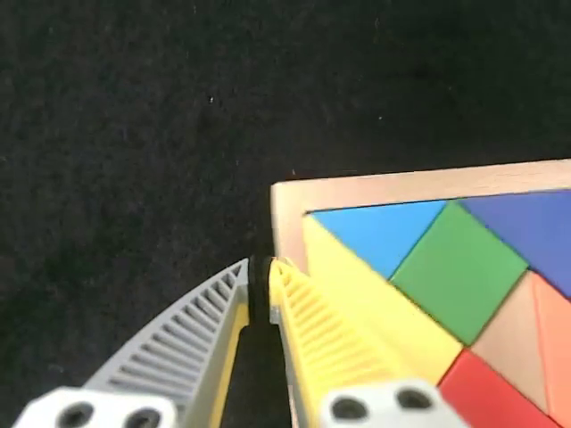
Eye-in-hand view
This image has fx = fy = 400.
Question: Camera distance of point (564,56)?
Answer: 6.0 in

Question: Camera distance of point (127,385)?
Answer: 3.1 in

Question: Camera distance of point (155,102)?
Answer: 5.4 in

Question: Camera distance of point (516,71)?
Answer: 5.9 in

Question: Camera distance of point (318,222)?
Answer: 5.5 in

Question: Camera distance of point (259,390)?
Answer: 5.3 in

